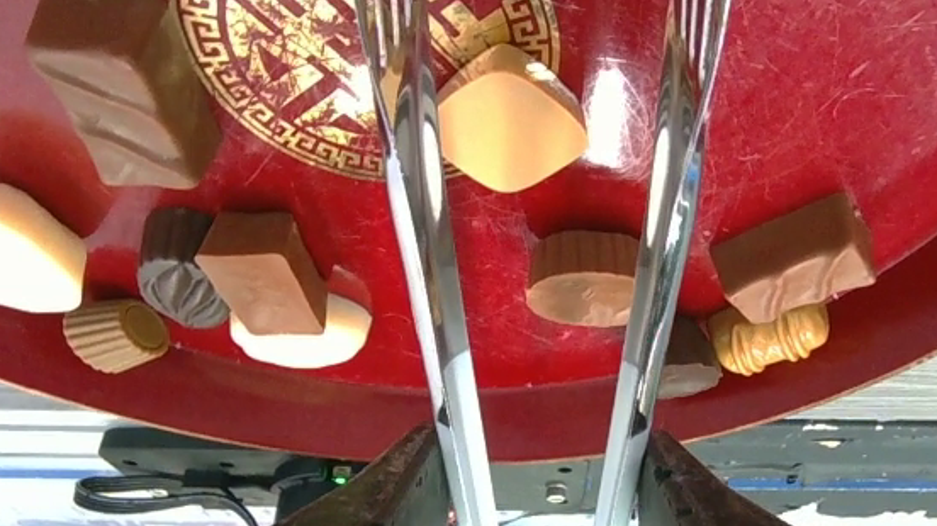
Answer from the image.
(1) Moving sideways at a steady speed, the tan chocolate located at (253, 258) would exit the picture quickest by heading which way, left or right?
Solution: Left
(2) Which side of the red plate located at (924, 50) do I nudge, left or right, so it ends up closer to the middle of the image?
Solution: Right
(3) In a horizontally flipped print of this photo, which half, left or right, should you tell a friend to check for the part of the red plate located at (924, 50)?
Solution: Left
